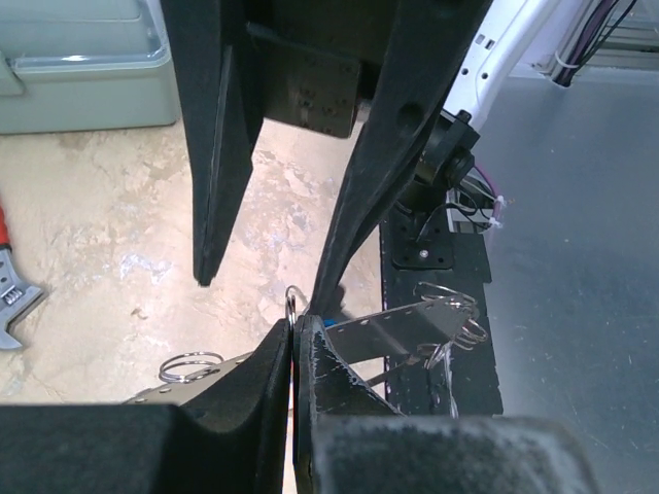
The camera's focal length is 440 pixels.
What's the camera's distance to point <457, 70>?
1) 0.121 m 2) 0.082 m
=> 1) 0.121 m
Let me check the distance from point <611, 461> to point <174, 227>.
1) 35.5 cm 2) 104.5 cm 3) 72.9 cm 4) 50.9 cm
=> 4) 50.9 cm
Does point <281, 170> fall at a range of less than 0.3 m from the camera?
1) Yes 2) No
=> 2) No
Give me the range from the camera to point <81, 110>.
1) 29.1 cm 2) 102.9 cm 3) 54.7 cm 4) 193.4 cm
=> 3) 54.7 cm
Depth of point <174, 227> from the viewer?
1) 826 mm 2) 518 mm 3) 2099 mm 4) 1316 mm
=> 2) 518 mm
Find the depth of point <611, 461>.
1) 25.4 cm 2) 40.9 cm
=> 2) 40.9 cm
